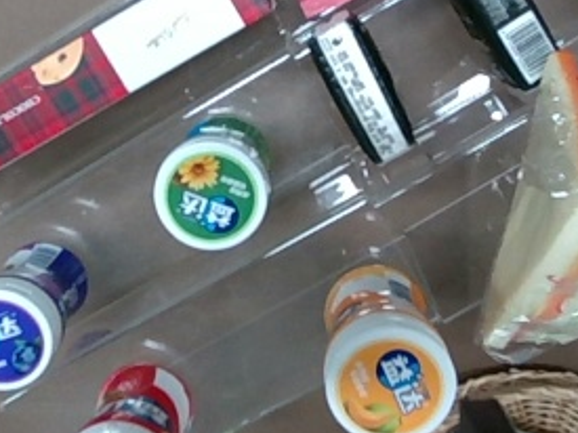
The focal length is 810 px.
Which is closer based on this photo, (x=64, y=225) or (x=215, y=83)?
(x=215, y=83)

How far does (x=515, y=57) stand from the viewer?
0.394 meters

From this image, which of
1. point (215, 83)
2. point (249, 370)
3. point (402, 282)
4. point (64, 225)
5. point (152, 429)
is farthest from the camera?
point (249, 370)

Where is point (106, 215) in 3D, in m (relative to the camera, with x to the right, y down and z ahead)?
(-0.124, -0.002, 0.552)

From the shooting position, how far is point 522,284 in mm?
363

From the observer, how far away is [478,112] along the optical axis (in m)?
0.535

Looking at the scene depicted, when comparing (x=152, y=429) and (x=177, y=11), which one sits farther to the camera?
(x=177, y=11)

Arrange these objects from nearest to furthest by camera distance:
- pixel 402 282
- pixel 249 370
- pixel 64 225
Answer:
pixel 402 282
pixel 64 225
pixel 249 370

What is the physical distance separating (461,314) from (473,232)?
0.196 ft

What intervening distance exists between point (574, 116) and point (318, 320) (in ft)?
0.932

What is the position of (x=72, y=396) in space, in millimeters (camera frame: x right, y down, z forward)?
(-158, 130, 607)

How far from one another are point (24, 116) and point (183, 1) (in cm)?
10.9

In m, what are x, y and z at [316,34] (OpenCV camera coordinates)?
(0.014, -0.091, 0.397)

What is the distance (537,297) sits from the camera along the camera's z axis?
364 millimetres

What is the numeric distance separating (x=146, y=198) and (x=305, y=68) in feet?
0.453

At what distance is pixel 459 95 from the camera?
1.749 ft

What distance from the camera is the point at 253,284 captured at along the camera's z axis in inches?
22.61

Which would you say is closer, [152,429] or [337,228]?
[152,429]

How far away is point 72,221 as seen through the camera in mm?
554

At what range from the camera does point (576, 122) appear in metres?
0.338

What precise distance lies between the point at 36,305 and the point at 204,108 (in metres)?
0.177

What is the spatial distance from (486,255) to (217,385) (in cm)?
21.2

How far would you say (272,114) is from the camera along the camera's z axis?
527mm
